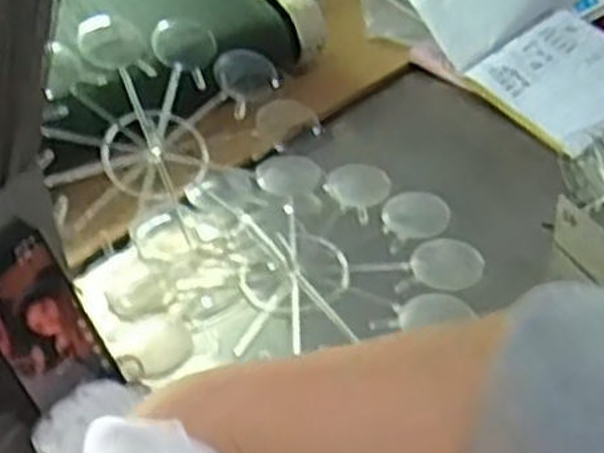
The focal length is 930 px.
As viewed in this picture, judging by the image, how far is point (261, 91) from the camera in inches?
39.93

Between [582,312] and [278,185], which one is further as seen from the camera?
[278,185]

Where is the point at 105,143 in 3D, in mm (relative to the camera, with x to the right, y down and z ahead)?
(-186, -79, 890)

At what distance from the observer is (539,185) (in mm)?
1035

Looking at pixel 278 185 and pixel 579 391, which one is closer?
pixel 579 391

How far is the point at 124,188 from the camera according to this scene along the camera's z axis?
87.2cm

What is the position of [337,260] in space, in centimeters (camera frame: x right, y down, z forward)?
(3.2, 3.1, 85.6)

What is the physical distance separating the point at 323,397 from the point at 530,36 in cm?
84.7

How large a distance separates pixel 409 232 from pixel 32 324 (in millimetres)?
354

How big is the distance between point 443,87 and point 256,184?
27.9 centimetres

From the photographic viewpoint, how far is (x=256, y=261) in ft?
2.856

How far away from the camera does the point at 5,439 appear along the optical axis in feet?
2.431

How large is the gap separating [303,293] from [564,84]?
38.3 cm

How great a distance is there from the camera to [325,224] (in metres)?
0.905

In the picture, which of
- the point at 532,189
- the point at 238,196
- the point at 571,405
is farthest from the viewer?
the point at 532,189

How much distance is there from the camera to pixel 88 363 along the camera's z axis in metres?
0.735

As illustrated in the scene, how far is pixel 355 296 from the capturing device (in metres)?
0.814

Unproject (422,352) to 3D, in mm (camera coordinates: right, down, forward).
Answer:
(34, 36, 268)

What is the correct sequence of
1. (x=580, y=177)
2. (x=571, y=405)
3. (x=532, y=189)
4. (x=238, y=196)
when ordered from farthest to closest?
(x=532, y=189) → (x=238, y=196) → (x=580, y=177) → (x=571, y=405)

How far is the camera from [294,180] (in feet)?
3.087

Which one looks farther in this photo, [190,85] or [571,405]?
[190,85]

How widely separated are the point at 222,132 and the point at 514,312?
0.714 metres

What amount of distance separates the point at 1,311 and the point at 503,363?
48.8cm
